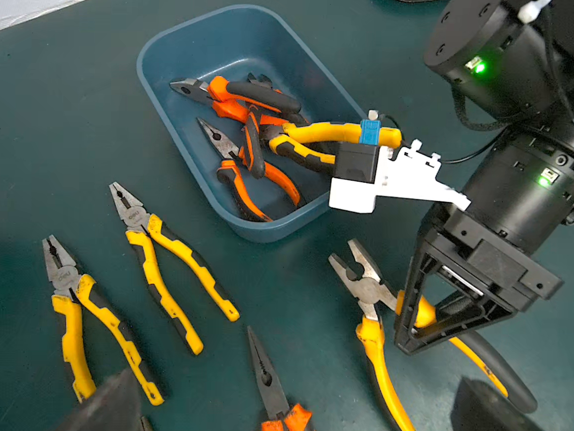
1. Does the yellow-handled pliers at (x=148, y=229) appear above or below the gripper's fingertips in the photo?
above
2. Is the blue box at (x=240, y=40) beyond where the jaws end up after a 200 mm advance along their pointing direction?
yes
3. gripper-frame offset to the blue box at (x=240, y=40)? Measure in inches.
2.7 in to the left, then 2.9 in up, then 15.1 in forward
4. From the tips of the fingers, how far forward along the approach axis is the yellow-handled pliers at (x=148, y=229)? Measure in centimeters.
approximately 21.2 cm
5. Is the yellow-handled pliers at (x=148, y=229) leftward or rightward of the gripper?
left
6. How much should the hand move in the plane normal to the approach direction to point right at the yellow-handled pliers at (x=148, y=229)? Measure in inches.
5.5 in to the left, then 2.8 in down
